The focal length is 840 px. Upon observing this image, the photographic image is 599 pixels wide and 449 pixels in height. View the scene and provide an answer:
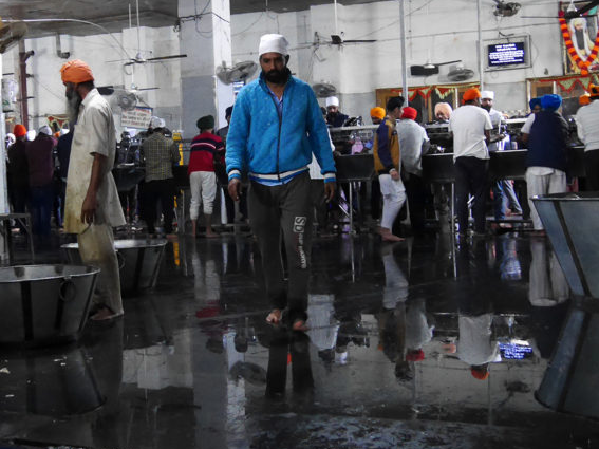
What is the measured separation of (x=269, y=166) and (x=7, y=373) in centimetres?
193

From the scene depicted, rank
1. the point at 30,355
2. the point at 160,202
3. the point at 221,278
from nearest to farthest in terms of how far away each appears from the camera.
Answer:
1. the point at 30,355
2. the point at 221,278
3. the point at 160,202

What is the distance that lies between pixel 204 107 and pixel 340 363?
43.6 feet

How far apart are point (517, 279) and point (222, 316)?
270 cm

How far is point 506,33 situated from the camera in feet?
72.1

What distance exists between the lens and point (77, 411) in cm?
365

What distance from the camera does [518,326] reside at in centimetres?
529

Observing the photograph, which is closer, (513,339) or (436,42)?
(513,339)

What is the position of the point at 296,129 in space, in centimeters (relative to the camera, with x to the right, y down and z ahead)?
(-2, -58, 516)

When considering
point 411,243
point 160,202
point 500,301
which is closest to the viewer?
point 500,301

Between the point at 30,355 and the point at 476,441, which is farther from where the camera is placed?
the point at 30,355

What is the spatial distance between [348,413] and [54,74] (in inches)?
934

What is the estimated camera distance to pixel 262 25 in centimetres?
2373

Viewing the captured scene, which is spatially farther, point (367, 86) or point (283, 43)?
point (367, 86)

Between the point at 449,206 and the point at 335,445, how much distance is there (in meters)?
10.9

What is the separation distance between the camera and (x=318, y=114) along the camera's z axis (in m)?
5.25

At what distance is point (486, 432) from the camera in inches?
128

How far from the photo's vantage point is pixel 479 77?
22.2 metres

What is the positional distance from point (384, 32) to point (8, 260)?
15.2 metres

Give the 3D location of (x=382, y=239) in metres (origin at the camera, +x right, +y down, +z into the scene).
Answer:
(1.07, 0.19, 11.07)

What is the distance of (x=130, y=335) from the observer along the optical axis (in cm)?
536

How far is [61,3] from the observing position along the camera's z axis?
20359 millimetres

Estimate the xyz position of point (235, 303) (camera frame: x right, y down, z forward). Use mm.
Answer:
(-494, 605, 6459)
